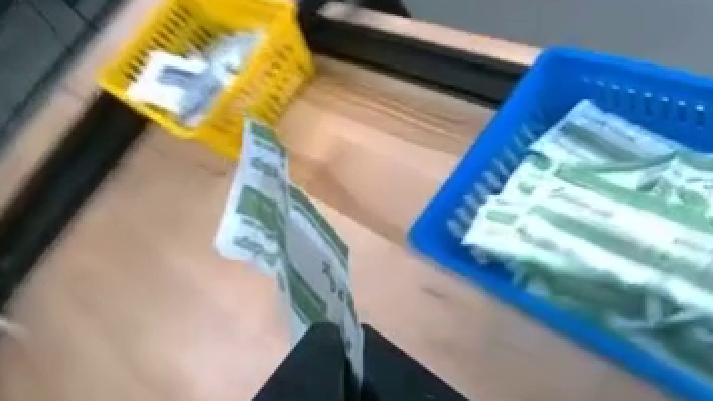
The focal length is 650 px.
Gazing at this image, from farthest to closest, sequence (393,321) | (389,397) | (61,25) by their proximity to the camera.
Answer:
(61,25), (393,321), (389,397)

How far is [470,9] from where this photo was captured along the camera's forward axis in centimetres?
169.9

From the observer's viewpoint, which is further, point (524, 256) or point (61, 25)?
point (61, 25)

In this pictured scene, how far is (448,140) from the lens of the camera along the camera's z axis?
38.4cm

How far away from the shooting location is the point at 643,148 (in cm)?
29.1

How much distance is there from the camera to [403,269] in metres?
0.351

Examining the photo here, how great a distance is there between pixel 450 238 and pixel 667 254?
0.276ft

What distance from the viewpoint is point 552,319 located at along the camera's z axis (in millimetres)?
245

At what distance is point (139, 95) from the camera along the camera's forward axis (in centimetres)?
46.8

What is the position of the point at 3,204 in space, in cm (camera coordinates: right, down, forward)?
(-32.8, 0.3, 57.4)

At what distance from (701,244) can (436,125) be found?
0.176 metres

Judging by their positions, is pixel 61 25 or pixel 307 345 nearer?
pixel 307 345

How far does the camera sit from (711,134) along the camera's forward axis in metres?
0.278

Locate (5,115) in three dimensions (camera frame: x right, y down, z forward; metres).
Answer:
(-1.489, -0.361, 2.637)

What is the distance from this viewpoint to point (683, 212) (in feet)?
0.853

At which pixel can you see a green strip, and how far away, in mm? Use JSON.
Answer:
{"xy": [289, 246], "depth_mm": 135}

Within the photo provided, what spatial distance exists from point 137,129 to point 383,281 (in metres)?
0.290

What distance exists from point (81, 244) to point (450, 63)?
1.019ft
